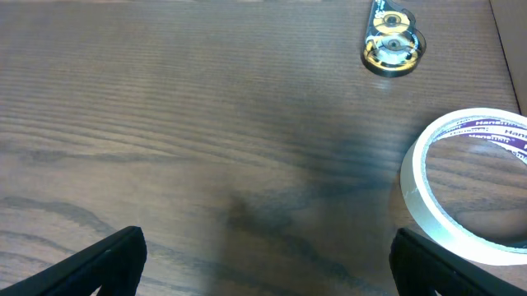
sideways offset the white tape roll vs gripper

About 14.7 centimeters right.

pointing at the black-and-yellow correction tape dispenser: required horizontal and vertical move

10.3 centimeters right and 5.5 centimeters up in the end effector's frame.

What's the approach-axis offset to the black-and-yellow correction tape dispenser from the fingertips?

Close to 15.9 centimeters.

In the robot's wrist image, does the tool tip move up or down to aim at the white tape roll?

Should be up.

